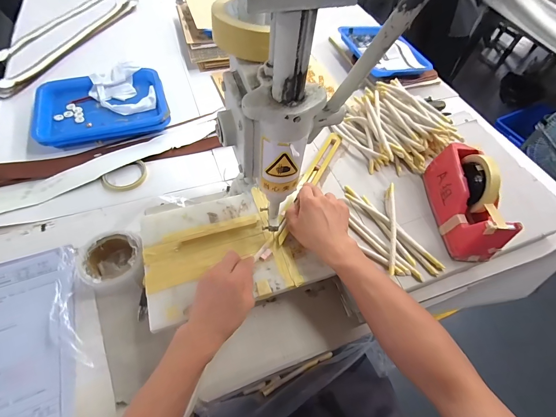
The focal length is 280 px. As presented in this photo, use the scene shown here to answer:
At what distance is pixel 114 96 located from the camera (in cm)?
70.7

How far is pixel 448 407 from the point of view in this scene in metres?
0.338

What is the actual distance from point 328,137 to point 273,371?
474 mm

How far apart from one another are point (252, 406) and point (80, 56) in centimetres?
100.8

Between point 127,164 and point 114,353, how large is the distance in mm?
379

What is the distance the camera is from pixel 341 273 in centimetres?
42.3

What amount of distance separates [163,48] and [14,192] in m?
0.587

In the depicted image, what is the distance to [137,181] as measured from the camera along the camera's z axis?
60.7 centimetres

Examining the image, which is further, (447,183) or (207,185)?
(207,185)

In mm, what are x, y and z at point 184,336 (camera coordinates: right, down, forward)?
(-116, 159, 353)

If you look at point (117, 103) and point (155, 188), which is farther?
point (117, 103)

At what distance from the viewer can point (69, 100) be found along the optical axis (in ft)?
2.245

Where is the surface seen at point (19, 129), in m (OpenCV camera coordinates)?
(-0.601, -0.185, 0.662)

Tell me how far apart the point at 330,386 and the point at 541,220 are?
60.2 centimetres

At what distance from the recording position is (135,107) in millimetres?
684

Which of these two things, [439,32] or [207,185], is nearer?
[207,185]

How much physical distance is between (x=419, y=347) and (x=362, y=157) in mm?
384

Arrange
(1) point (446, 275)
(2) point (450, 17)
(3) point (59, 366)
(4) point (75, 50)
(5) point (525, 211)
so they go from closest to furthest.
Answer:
(3) point (59, 366) → (1) point (446, 275) → (5) point (525, 211) → (4) point (75, 50) → (2) point (450, 17)

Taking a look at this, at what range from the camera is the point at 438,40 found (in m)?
1.664

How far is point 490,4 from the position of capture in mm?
1543

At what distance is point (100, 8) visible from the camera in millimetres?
958

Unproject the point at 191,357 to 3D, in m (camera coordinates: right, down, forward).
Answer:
(-0.106, 0.180, 0.345)

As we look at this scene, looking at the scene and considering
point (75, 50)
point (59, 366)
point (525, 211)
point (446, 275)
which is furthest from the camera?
point (75, 50)
